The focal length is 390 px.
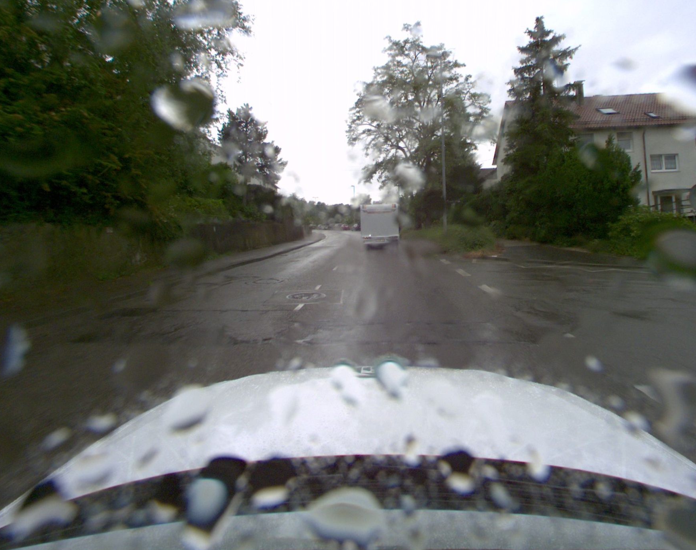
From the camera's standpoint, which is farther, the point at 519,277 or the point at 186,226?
the point at 186,226

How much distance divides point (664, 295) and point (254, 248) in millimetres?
19613

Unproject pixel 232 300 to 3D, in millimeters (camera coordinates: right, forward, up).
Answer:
(-2338, 8182, -480)

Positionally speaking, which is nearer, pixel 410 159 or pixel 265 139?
pixel 265 139

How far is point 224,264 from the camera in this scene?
14.8 m

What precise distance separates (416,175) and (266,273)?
67.3 feet

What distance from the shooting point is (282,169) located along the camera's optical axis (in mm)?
26908

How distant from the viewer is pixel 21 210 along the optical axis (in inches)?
334

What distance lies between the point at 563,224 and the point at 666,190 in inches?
549

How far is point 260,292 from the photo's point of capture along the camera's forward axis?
9116mm

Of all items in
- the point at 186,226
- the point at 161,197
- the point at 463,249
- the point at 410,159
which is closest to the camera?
the point at 161,197

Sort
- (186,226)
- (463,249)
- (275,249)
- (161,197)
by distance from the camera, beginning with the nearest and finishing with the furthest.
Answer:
(161,197) < (186,226) < (463,249) < (275,249)

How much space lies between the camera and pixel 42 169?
311 inches

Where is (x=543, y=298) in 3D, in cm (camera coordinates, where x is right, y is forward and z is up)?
(388, 761, -44)

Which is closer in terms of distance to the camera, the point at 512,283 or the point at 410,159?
the point at 512,283

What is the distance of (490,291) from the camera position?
8.43 m

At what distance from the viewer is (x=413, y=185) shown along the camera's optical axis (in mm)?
29380

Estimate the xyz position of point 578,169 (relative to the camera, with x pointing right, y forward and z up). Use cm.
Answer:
(1018, 1608, 456)

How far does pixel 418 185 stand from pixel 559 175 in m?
13.4

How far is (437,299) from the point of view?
25.3 feet

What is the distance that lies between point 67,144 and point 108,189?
172cm

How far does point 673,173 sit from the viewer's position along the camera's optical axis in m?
24.8

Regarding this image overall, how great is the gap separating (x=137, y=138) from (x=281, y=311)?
755 centimetres
